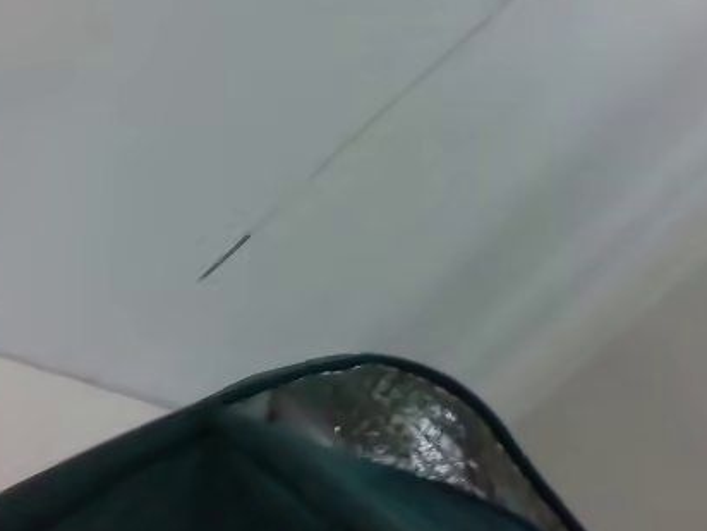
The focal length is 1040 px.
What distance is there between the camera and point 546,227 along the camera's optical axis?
1.00m

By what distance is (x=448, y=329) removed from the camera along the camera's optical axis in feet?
3.44

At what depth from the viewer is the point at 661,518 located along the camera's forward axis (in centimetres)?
145.9

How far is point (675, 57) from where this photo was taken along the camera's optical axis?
34.23 inches

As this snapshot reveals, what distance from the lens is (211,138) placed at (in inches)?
22.60

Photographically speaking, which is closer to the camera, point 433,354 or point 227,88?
point 227,88

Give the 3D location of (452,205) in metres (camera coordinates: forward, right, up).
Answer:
(0.834, 0.079, 0.048)

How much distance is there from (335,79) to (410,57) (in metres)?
0.06

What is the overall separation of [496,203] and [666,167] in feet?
0.92

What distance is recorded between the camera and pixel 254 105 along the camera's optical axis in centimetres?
57.5

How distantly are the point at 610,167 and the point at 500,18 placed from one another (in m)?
0.36

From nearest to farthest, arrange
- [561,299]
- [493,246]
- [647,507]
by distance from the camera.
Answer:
[493,246]
[561,299]
[647,507]

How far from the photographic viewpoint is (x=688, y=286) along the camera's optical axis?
1.49 meters

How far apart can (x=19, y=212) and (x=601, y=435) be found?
112.5 centimetres

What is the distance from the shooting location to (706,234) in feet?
4.49

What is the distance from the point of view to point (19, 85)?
46.1cm

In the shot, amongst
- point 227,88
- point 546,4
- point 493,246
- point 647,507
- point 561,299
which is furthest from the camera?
point 647,507

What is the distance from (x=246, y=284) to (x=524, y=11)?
0.26m

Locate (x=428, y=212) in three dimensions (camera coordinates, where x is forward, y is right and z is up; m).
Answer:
(0.813, 0.058, 0.042)

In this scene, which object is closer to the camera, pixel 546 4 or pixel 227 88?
pixel 227 88

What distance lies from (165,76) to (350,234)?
276mm

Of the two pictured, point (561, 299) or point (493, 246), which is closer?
point (493, 246)

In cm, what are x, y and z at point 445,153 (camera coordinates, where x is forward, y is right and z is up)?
(75.5, 6.6, 8.1)
